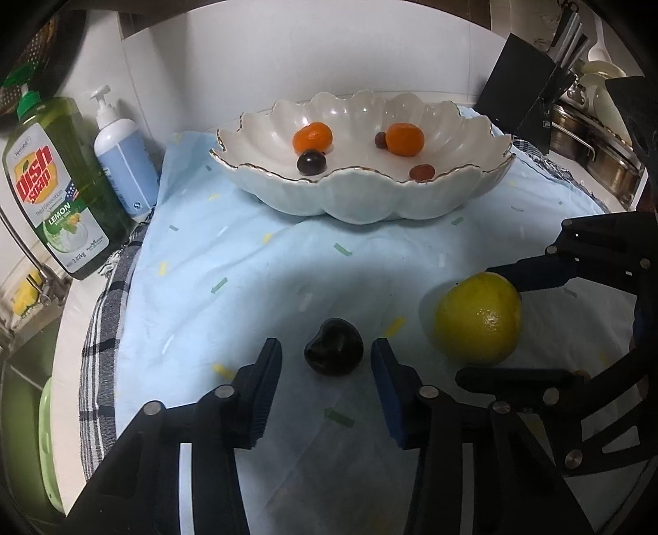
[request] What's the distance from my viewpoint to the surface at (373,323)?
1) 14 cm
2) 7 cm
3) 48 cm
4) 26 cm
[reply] 1) 14 cm
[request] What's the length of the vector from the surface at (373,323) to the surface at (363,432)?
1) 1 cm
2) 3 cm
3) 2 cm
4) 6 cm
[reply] 4) 6 cm
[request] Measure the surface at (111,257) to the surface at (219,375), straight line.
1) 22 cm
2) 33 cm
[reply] 1) 22 cm
